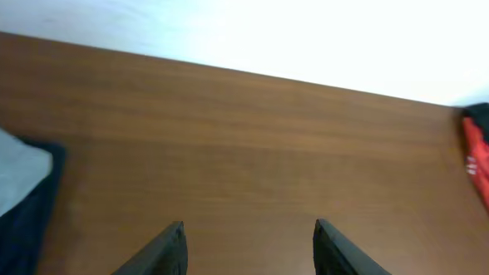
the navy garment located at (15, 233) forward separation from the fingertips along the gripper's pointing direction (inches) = 4.9
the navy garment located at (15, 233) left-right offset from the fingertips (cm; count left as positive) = 23.4
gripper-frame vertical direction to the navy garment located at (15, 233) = down
